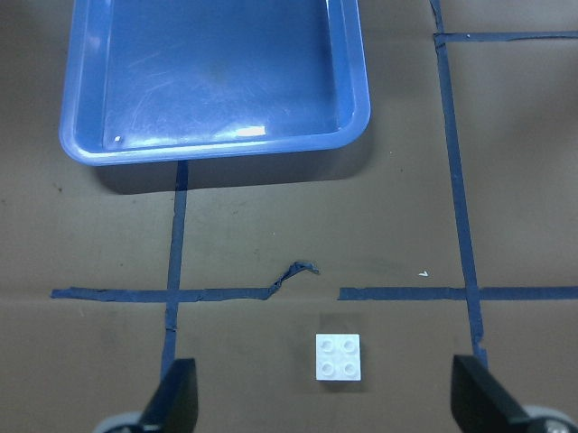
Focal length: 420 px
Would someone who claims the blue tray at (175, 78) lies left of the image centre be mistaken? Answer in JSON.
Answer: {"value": "no"}
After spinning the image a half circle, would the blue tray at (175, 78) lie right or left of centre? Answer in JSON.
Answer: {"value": "right"}
